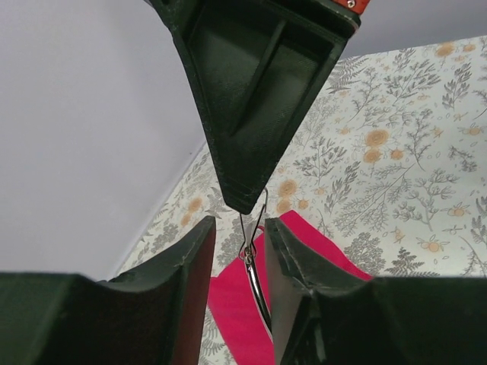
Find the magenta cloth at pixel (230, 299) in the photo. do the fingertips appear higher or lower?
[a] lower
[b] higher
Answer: b
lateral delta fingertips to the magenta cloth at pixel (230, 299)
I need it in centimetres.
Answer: 1.9cm left.
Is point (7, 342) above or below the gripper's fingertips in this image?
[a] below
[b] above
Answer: a
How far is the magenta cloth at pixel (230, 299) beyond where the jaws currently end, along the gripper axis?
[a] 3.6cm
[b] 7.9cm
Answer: b
